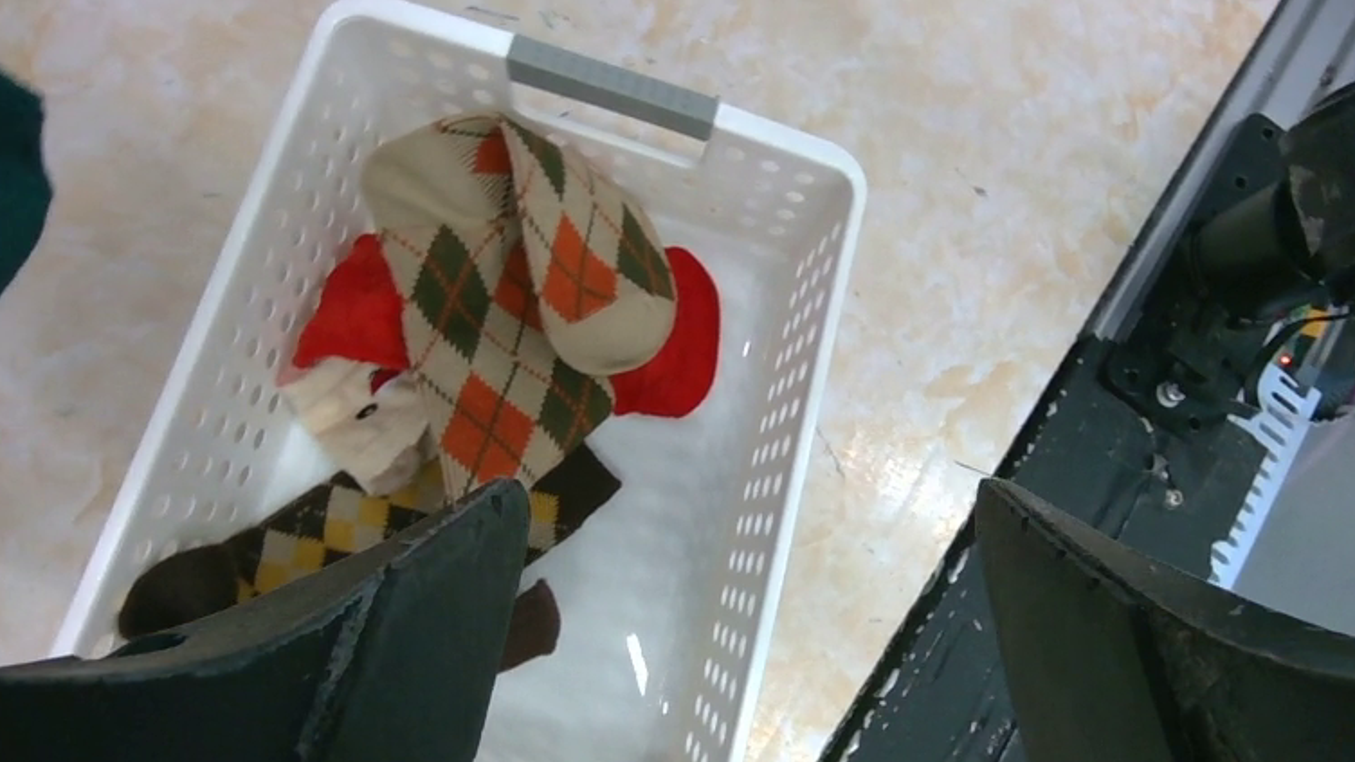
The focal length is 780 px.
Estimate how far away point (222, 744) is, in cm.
6.4
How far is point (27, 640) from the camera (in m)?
0.29
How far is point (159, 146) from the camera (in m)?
0.34
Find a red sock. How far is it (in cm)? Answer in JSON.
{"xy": [665, 386], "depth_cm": 34.8}
